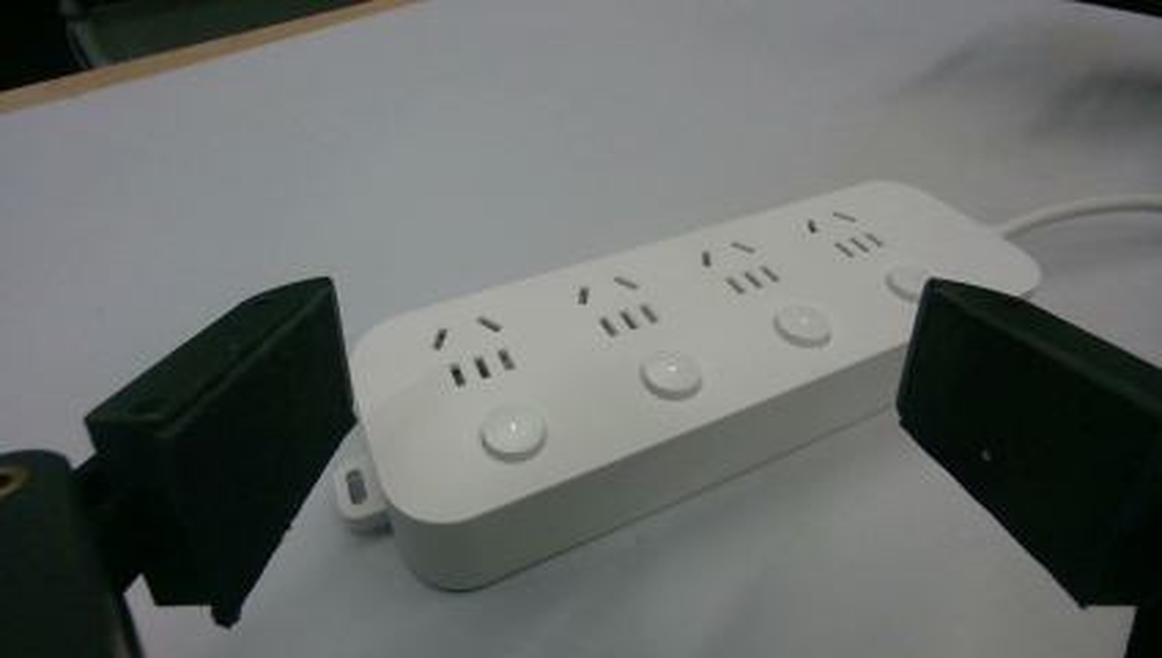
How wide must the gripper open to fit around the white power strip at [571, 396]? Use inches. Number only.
2.8
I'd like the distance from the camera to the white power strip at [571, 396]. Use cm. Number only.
14.4
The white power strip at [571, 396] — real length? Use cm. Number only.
21.5
